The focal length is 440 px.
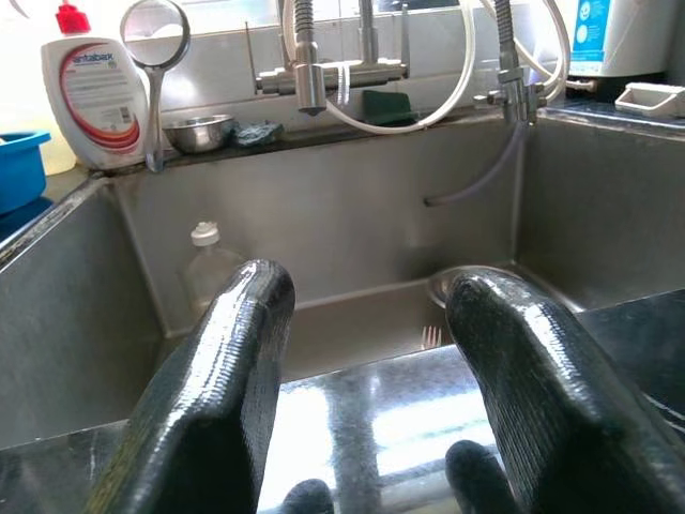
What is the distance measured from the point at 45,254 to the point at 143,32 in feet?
0.99

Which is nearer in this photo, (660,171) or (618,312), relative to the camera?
(618,312)

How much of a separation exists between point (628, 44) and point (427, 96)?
0.766ft

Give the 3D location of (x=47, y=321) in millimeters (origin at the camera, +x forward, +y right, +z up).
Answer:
(294, -210, -46)

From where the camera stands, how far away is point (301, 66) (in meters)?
0.33

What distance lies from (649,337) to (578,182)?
0.41 m

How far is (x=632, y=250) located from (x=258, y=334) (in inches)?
18.69

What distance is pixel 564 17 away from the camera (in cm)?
56.7

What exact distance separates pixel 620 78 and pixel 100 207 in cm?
60.4

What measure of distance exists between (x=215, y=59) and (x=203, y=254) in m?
0.24

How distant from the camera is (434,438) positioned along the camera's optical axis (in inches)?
4.12

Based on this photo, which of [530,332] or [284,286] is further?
[284,286]

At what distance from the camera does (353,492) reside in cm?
9.3

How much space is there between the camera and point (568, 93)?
559 millimetres

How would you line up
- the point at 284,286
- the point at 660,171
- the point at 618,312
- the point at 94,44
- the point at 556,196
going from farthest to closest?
the point at 556,196 → the point at 94,44 → the point at 660,171 → the point at 618,312 → the point at 284,286

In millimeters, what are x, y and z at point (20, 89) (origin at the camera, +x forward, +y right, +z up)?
(446, -346, 176)

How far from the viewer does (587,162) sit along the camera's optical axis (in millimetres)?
471

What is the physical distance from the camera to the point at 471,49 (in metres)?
0.54

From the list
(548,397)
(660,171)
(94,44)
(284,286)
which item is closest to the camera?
(548,397)

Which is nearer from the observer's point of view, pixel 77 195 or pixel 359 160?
pixel 77 195

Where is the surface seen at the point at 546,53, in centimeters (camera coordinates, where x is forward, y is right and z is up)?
(57.4, 26.6, 27.4)

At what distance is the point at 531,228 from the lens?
1.923 feet

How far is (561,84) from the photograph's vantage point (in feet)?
1.48
